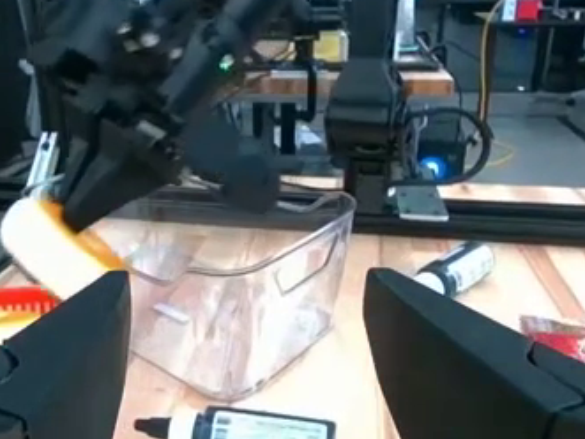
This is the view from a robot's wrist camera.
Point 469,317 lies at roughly 88 mm from the camera.
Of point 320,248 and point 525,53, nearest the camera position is point 320,248.
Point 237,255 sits 599 mm from the camera.
